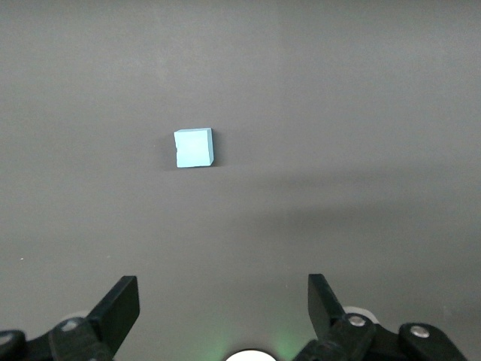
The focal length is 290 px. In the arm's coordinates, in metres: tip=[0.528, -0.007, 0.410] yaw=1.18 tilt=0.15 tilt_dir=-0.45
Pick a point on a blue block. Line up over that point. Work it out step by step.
Blue block: at (192, 142)
Spot straight below the gripper: (239, 166)
Gap right in the picture ≈ -0.077 m
Gap up in the picture ≈ 0.053 m
Picture right, in the arm's axes = (cos(yaw), sin(yaw)) = (cos(1.18), sin(1.18)) = (0.381, 0.925)
Picture up, in the arm's axes = (-sin(yaw), cos(yaw)) = (-0.925, 0.381)
Move = gap right × picture right + gap up × picture up = -0.077 × (0.381, 0.925) + 0.053 × (-0.925, 0.381) = (-0.078, -0.051) m
New position = tip + move = (0.528, -0.007) + (-0.078, -0.051) = (0.450, -0.058) m
Distance to move = √((-0.078)² + (-0.051)²) = 0.093 m
Lined up already (within 0.02 m)? 0.093 ≥ 0.02, so no
